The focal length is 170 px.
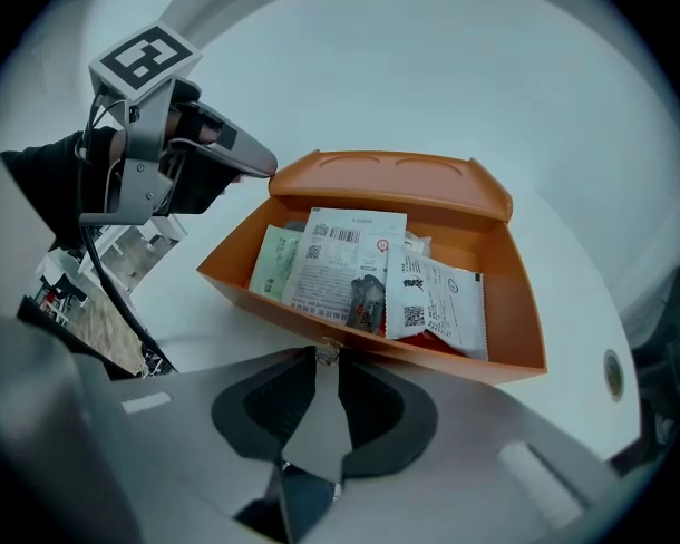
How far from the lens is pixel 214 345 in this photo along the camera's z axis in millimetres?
131

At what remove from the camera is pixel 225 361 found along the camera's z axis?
121 mm

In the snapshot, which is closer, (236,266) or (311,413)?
(311,413)

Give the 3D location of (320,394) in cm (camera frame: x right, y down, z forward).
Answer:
(-1.4, 9.1, 11.0)

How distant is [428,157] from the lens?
194mm

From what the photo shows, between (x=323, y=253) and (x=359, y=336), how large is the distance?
0.084 m

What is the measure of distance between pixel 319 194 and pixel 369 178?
5.4 cm

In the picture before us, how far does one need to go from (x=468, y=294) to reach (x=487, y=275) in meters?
0.026

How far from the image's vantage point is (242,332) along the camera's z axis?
0.140 meters

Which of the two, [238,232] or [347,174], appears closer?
[238,232]

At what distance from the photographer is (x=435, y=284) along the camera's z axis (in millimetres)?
132

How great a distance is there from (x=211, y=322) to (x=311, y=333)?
11.7 cm

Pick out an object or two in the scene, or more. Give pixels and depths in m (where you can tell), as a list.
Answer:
- code square [414,316]
- dark sachet [367,302]: 0.126 m

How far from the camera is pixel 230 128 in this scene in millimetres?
95

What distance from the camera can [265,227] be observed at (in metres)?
0.175

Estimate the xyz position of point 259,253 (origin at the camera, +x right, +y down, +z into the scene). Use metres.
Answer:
(-0.085, -0.019, 0.165)

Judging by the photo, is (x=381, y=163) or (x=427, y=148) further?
(x=427, y=148)

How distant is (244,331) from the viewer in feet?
0.461
